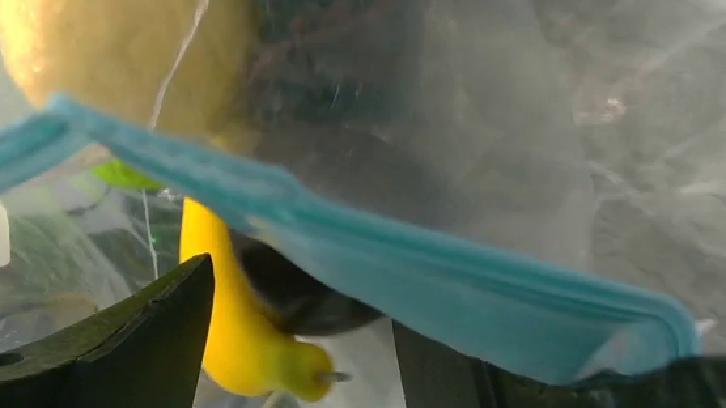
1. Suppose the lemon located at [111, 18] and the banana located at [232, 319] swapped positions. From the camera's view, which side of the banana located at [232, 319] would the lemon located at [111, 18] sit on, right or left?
right
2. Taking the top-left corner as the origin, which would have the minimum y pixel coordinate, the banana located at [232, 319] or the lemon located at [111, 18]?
the lemon
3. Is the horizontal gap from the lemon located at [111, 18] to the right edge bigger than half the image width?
yes
